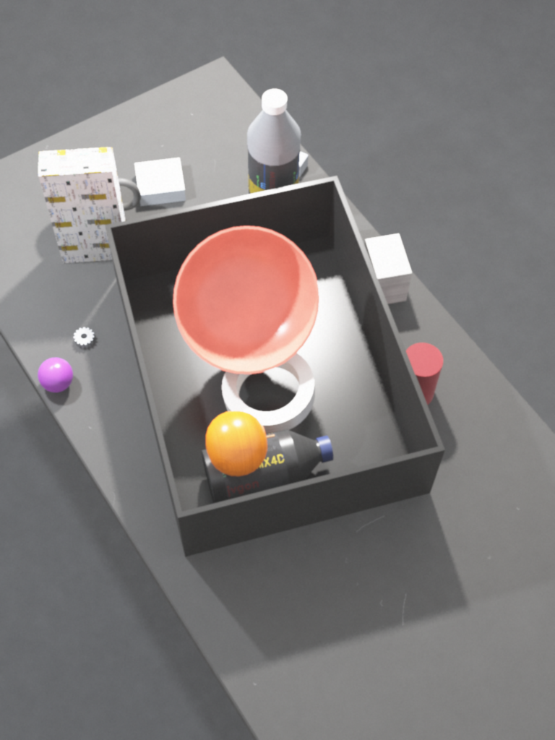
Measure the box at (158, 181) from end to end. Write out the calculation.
Actual span: about 6.3 cm
Endpoints: (137, 184), (182, 179)
Span in the image = sqrt((182 - 137)^2 + (184 - 179)^2) = 45 px
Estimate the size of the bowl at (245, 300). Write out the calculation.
Actual span: about 17.1 cm
Endpoints: (194, 352), (298, 248)
Span in the image = sqrt((298 - 194)^2 + (352 - 248)^2) = 147 px
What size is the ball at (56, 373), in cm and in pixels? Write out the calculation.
Actual span: about 4.1 cm
Endpoints: (43, 387), (67, 363)
Span in the image = sqrt((67 - 43)^2 + (387 - 363)^2) = 34 px
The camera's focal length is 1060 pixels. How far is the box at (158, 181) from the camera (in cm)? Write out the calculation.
Distance = focal length * actual span / span in the image = 1060 * 6.3 / 45 = 148.4 cm
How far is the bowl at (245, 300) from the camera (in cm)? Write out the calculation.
Distance = focal length * actual span / span in the image = 1060 * 17.1 / 147 = 123.3 cm
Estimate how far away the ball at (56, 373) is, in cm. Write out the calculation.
Distance = focal length * actual span / span in the image = 1060 * 4.1 / 34 = 127.8 cm
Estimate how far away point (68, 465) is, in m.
2.05
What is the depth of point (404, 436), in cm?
130.3
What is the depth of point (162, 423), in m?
1.31
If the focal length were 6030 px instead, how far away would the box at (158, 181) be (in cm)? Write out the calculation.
Distance = focal length * actual span / span in the image = 6030 * 6.3 / 45 = 844.2 cm
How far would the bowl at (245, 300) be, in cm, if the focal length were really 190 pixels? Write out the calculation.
Distance = focal length * actual span / span in the image = 190 * 17.1 / 147 = 22.1 cm
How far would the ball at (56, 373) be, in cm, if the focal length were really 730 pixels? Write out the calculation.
Distance = focal length * actual span / span in the image = 730 * 4.1 / 34 = 88.0 cm
